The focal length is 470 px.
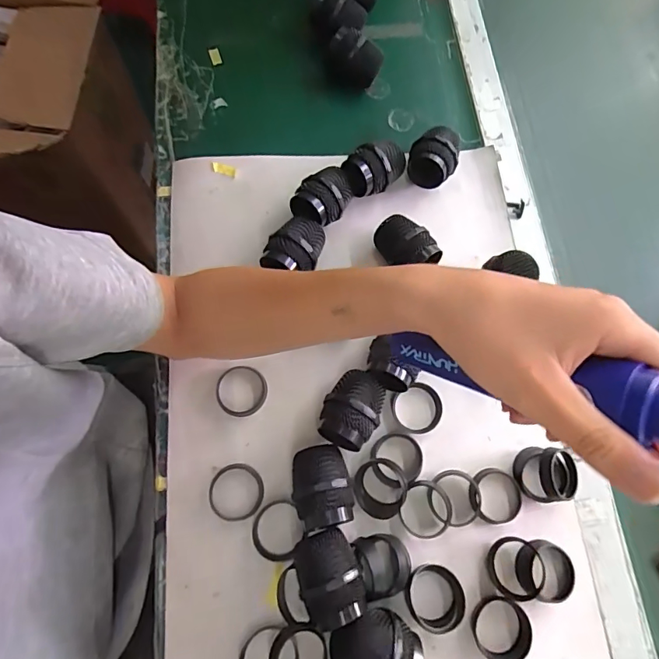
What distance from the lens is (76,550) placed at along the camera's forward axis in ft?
1.50

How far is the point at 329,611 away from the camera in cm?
34.7

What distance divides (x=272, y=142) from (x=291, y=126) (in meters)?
0.03

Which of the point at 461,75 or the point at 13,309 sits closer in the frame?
the point at 13,309

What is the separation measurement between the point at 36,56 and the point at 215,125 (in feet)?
1.96

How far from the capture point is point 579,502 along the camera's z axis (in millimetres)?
418

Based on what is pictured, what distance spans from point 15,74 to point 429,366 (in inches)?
38.55

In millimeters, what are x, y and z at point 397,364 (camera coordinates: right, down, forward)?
(57, 27, 389)

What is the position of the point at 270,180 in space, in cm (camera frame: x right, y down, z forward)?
(-6.0, -15.6, 47.5)

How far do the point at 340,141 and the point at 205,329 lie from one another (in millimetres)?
269

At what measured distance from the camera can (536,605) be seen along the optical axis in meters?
0.40

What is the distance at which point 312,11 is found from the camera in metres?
0.49

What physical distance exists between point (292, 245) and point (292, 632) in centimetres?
30.2

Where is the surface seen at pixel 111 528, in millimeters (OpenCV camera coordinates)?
(-216, 196, 496)

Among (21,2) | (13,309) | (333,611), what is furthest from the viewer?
(21,2)

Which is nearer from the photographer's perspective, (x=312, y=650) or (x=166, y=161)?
(x=312, y=650)

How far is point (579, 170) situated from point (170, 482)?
0.53m

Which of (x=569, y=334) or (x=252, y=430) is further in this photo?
(x=252, y=430)

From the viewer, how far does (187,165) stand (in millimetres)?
474

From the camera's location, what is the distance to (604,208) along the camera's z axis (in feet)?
1.69

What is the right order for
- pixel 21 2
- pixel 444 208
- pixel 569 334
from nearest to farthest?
1. pixel 569 334
2. pixel 444 208
3. pixel 21 2

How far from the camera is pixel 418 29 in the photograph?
1.738 ft

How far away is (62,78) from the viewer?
2.696 feet
